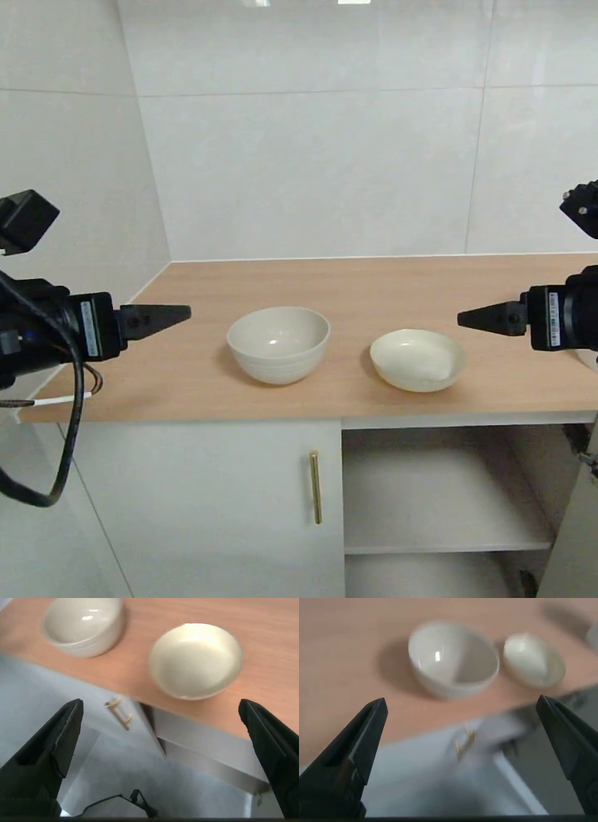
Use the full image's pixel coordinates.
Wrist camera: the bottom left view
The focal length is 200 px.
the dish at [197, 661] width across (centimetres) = 13.4
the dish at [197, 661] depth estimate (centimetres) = 30.4
